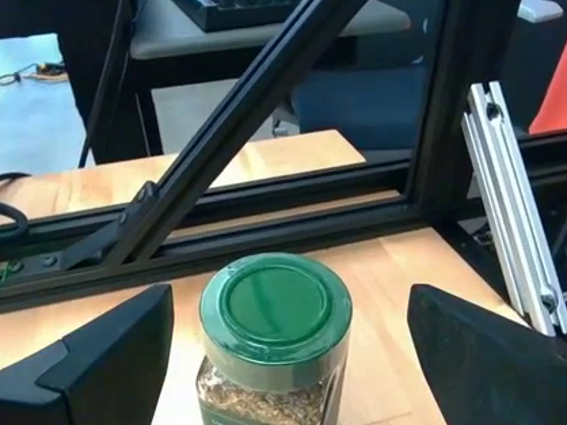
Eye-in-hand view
The sideways correction needed to align the end effector with the green-lidded spice jar is 0.2 cm to the left.
Measured along the approach axis, the fingertips are short of the green-lidded spice jar by 1.9 cm.
